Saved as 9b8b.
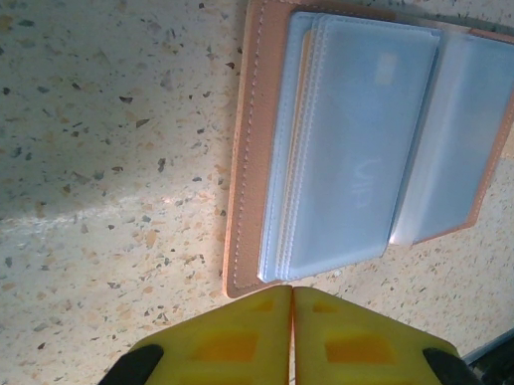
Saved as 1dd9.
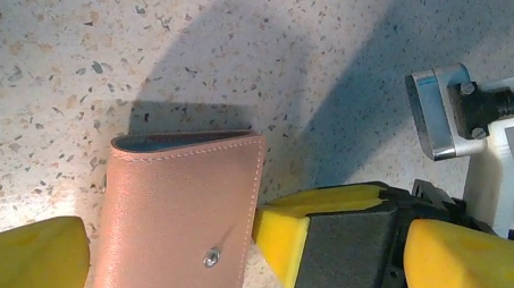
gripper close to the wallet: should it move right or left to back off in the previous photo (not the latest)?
left
